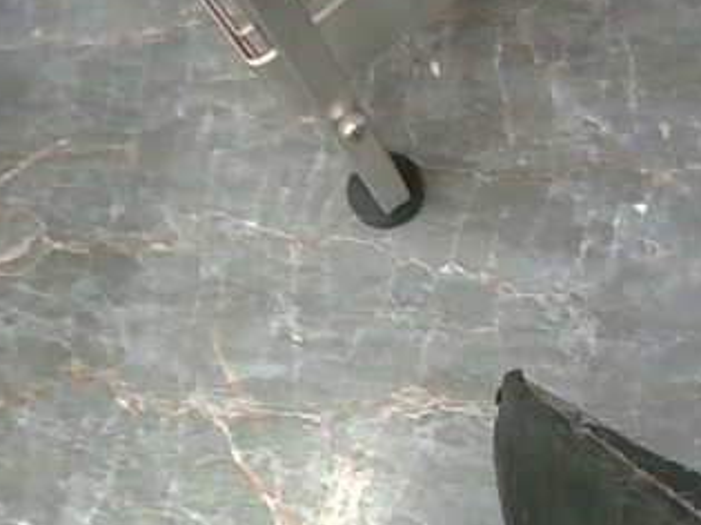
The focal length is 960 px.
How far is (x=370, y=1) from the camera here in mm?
245

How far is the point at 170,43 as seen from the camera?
35.6cm

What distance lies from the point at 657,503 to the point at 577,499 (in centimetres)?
2.0

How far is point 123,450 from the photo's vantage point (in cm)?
30.4

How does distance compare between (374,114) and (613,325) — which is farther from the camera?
(374,114)

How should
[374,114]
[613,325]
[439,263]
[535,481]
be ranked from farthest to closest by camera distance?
[374,114], [439,263], [613,325], [535,481]

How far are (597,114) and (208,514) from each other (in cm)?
16.6

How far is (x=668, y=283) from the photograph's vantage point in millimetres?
271

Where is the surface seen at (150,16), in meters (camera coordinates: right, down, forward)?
(-0.077, -0.094, 0.363)

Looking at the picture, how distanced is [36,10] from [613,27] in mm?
225

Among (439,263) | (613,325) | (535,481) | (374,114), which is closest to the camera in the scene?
(535,481)

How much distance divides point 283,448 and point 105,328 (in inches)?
3.13

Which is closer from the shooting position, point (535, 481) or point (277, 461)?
point (535, 481)

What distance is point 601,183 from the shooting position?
286mm

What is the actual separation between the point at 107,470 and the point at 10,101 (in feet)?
0.525

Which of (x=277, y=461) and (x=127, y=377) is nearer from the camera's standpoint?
(x=277, y=461)

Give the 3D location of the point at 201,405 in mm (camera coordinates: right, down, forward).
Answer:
(-48, 46, 301)

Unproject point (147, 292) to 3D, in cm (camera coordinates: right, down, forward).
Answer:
(-6.9, 1.0, 32.2)

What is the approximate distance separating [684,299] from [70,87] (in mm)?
233

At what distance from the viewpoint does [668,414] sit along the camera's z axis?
10.20 inches

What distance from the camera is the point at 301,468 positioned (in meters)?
0.284

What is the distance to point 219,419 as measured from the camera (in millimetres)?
298

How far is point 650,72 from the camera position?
293 millimetres
